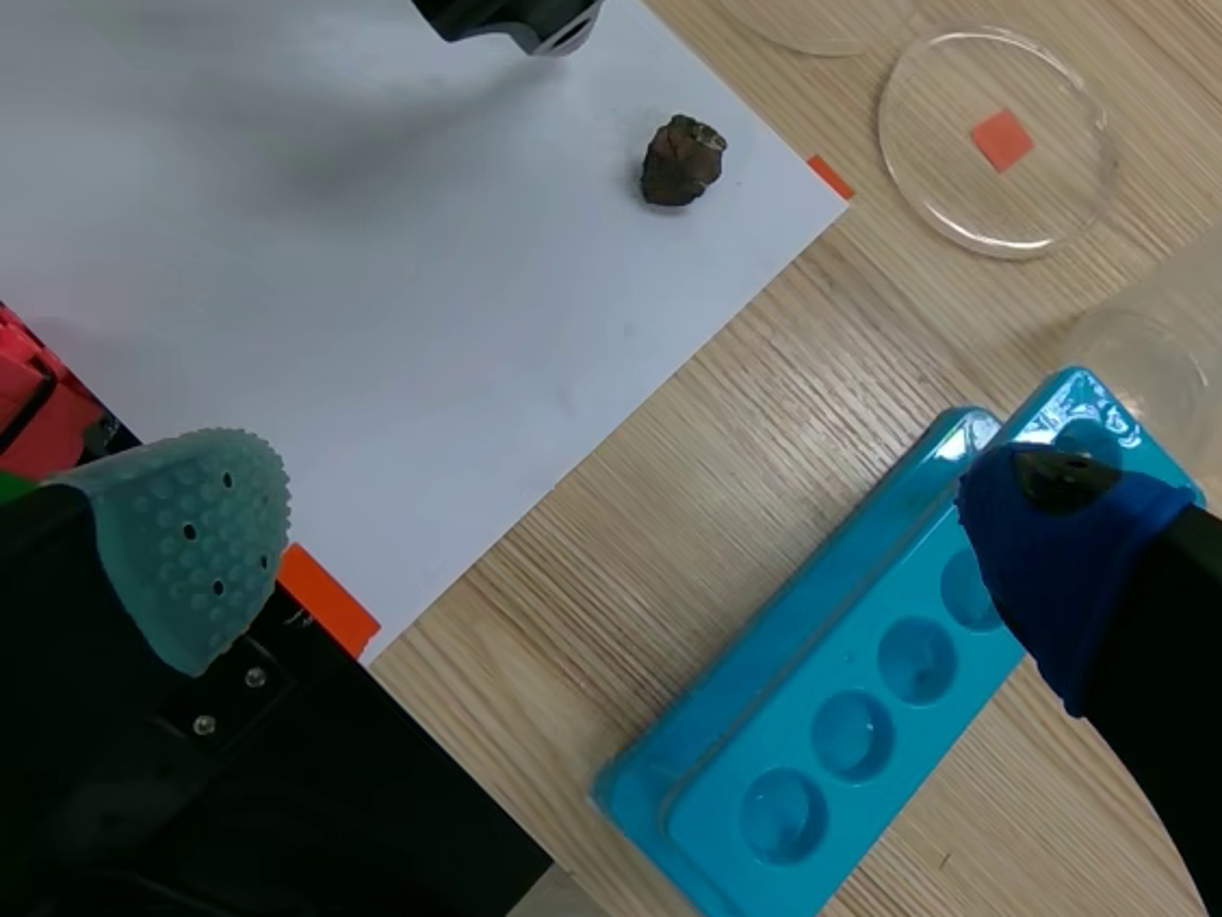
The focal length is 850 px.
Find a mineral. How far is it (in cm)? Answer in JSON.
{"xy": [683, 159], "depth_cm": 26.4}
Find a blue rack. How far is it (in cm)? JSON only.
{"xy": [867, 718], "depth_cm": 21.2}
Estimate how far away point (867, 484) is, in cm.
27.6
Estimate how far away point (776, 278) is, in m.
0.285
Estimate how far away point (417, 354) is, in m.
0.259
